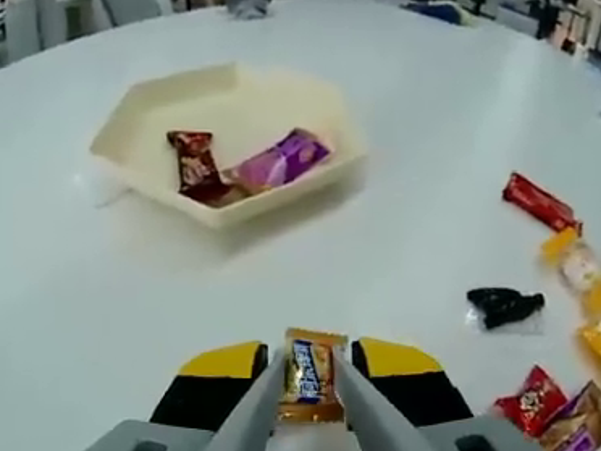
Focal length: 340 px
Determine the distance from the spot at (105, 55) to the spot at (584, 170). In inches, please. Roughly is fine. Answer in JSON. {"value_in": 29}
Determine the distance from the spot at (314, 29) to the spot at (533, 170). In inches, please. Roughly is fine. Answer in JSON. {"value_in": 20}
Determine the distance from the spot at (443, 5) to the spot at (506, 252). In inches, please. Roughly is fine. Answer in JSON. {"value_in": 45}
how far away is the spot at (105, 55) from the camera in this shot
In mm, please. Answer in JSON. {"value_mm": 459}
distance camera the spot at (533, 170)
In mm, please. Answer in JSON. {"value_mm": 291}
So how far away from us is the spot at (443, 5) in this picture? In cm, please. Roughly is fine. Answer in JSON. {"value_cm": 94}
